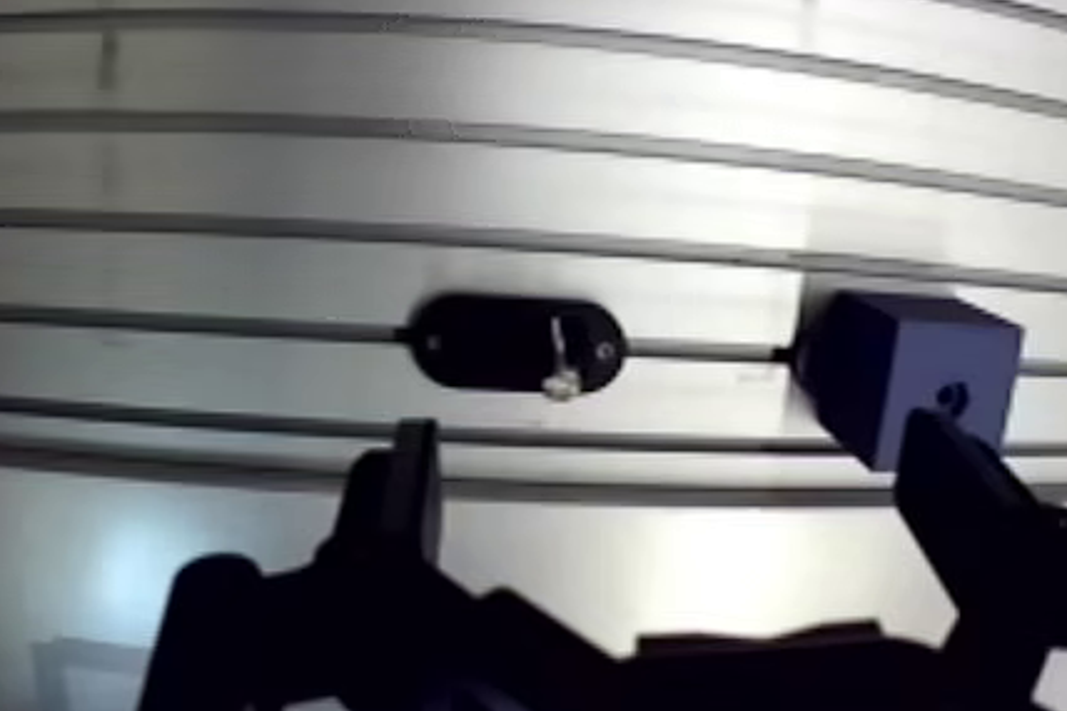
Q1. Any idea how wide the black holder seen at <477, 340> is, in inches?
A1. Around 1.8 inches

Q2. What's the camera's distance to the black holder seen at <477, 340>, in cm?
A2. Around 45.7 centimetres

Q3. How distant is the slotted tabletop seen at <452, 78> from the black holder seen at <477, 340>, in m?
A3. Around 0.125 metres

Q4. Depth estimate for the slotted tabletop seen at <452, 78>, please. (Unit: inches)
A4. Around 17.3 inches

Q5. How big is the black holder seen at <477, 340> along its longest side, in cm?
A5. Around 11.4 centimetres

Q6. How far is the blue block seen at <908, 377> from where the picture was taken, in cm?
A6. Around 41.7 centimetres

